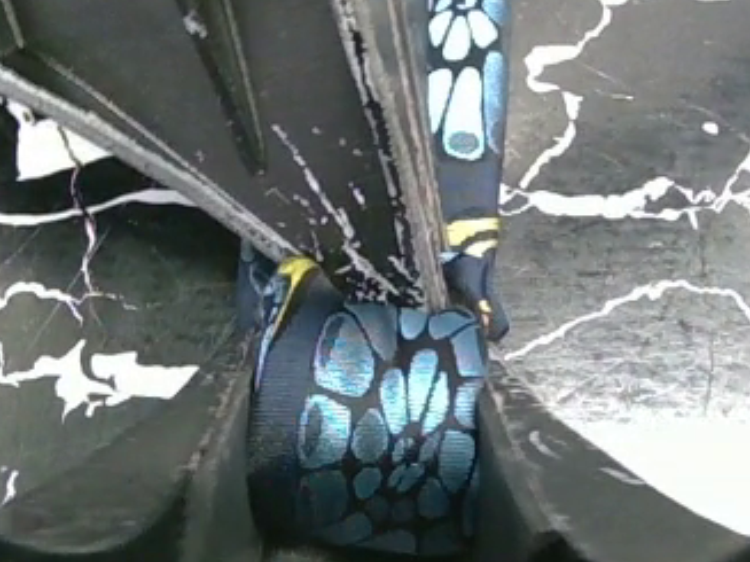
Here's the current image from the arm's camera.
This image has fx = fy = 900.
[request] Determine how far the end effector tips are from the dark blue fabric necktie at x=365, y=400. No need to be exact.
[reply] 2 centimeters
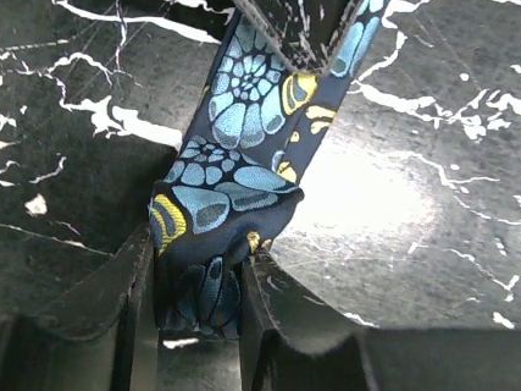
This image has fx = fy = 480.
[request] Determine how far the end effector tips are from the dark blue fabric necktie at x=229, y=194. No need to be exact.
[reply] 3 centimeters
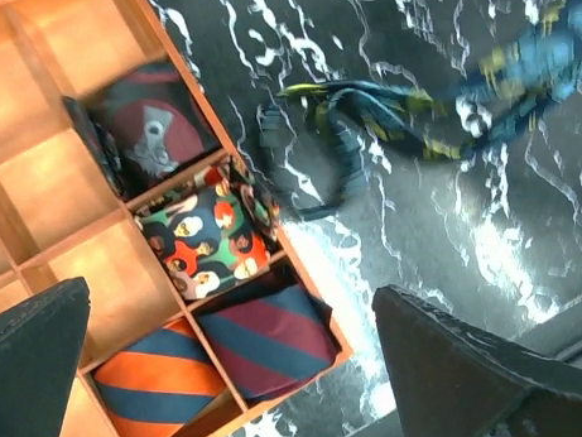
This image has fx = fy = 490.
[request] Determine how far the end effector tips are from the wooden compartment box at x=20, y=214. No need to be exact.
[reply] 28 centimeters
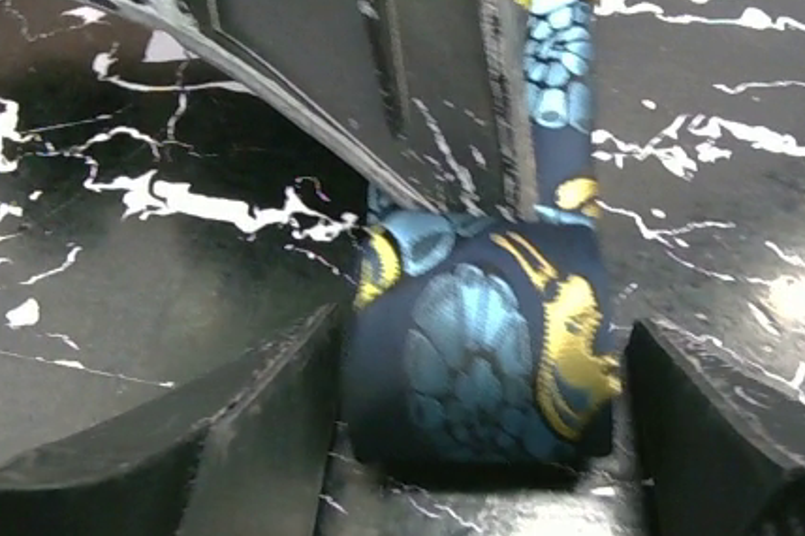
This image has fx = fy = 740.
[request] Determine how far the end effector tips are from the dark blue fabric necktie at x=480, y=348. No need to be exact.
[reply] 3 centimeters
